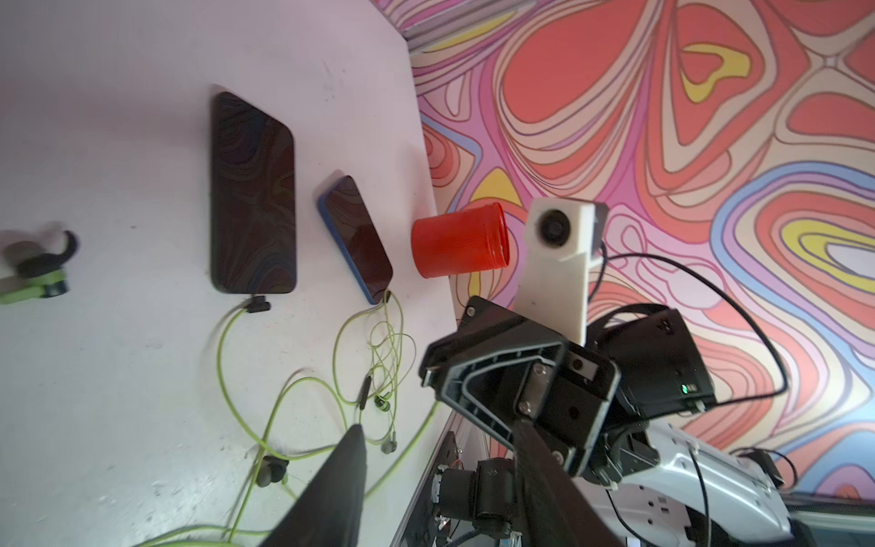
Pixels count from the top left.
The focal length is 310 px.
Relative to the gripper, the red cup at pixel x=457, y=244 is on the right.
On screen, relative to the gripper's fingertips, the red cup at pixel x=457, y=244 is higher.
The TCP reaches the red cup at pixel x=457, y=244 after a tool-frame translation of 32 mm to the right, 104 mm down and 403 mm forward.
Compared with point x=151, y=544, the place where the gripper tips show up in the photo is higher.
